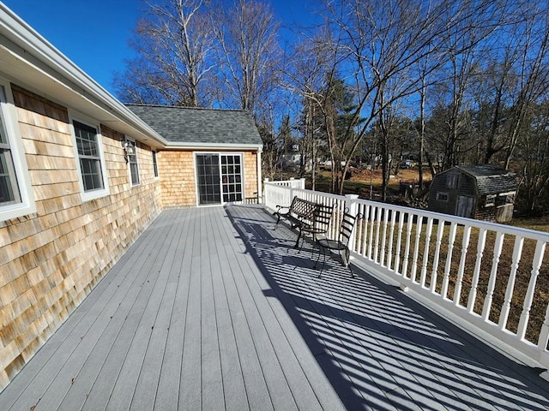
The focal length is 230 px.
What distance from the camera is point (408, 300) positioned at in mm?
2473

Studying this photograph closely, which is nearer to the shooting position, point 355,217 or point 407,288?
point 407,288

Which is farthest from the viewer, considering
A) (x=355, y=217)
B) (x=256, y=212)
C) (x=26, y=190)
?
(x=256, y=212)

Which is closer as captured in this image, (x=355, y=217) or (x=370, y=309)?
(x=370, y=309)

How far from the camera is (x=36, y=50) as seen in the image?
170 cm

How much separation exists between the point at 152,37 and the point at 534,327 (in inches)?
772

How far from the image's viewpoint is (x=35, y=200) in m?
2.11

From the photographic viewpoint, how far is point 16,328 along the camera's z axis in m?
1.75

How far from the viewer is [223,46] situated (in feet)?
50.9

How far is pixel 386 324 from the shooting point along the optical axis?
2109mm

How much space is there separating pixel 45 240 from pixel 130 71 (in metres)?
18.2

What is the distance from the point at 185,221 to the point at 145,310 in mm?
4187

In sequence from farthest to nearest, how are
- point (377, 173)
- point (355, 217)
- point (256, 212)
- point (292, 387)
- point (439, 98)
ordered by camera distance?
point (377, 173) > point (439, 98) > point (256, 212) > point (355, 217) > point (292, 387)

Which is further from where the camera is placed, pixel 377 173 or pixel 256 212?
pixel 377 173

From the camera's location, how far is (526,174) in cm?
1416

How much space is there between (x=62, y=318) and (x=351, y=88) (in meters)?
10.7

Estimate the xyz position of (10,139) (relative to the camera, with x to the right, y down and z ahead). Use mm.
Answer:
(-2165, -539, 1922)

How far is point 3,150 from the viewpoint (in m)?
1.87

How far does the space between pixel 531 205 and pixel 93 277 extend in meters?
20.7

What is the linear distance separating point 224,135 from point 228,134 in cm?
18

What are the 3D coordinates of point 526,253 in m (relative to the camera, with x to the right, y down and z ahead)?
(7.74, 1.49, 7.20)

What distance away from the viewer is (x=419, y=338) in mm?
1928

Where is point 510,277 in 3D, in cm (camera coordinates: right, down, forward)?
(168, 51, 166)
